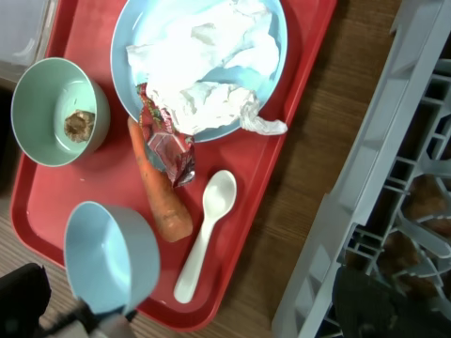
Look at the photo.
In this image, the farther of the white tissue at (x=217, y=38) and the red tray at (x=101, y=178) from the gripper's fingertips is the red tray.
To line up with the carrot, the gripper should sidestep left.
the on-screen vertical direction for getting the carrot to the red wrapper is up
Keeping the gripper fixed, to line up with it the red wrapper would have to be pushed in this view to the right.
